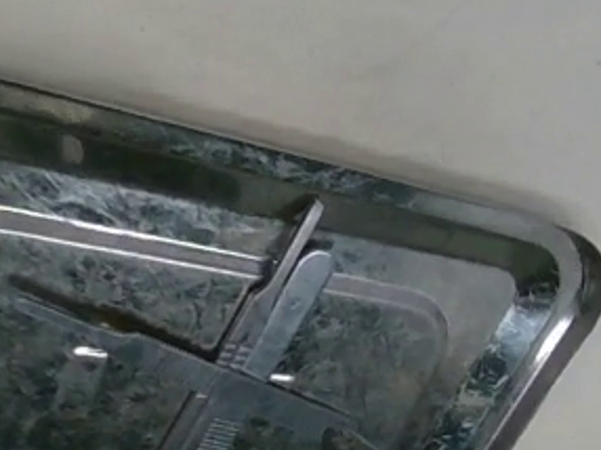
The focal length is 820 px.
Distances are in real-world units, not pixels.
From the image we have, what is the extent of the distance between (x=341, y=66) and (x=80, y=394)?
4.44 inches

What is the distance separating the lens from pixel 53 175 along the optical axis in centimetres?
19.2

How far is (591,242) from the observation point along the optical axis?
0.269 metres

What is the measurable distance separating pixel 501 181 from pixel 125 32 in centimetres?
11.8

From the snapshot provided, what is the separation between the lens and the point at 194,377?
236 millimetres

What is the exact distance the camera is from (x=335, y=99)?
212mm

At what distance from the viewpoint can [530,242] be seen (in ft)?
0.843

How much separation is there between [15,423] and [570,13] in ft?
0.604

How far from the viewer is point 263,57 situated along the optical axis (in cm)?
19.9

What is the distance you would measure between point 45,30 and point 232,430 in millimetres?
134

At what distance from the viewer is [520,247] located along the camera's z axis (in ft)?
0.841

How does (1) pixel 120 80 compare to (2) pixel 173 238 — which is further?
(2) pixel 173 238

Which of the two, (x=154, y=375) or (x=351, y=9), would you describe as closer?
(x=351, y=9)

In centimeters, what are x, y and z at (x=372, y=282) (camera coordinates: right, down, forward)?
(2.0, 1.7, 24.4)

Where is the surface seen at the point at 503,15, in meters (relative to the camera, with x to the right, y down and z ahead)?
(0.049, -0.051, 0.218)

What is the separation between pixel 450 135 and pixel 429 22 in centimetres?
3.3

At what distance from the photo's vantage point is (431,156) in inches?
9.11

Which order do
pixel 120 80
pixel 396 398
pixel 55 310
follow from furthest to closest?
pixel 396 398
pixel 55 310
pixel 120 80

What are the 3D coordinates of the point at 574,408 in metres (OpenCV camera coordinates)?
(0.100, 0.068, 0.310)

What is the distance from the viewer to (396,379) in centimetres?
26.6

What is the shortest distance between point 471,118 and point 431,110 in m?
0.013

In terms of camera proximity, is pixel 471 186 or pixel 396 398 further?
pixel 396 398

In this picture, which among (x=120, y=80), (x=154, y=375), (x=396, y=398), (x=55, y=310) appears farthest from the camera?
(x=396, y=398)
